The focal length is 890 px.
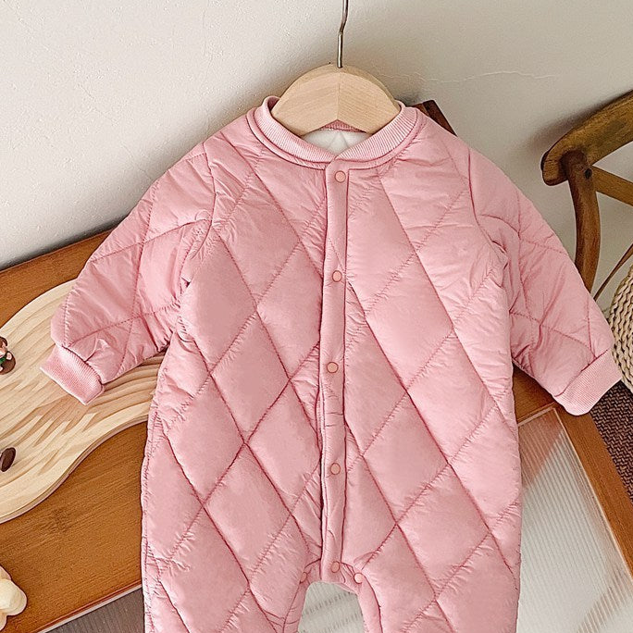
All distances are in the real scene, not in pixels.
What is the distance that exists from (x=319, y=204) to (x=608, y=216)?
34.3 inches

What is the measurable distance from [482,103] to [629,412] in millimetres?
506

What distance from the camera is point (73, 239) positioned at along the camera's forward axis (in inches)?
44.3

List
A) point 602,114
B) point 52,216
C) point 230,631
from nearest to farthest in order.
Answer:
point 230,631 → point 52,216 → point 602,114

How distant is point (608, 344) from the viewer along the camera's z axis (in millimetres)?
1031

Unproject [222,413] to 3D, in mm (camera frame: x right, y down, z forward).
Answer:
(-100, 103, 935)

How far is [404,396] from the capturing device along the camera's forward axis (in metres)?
0.97

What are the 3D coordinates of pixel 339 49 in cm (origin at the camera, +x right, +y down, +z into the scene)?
(2, -29, 97)

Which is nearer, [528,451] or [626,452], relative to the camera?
[528,451]

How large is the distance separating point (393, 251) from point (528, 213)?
0.18m

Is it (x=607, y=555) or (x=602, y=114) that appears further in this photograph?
(x=602, y=114)

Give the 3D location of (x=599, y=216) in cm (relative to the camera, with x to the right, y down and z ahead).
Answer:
(47, -16, 150)

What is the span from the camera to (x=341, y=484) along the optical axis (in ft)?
3.10

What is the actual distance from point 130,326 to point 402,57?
467 millimetres

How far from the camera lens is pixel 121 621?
96 centimetres

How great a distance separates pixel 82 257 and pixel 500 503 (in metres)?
0.57

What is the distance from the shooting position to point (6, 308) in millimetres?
1065

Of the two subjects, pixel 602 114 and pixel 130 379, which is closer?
pixel 130 379

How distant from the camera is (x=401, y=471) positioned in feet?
3.12

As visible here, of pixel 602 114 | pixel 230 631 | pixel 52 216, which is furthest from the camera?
pixel 602 114

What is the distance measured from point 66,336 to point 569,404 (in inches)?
22.8

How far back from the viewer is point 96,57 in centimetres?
91

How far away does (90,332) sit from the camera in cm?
97
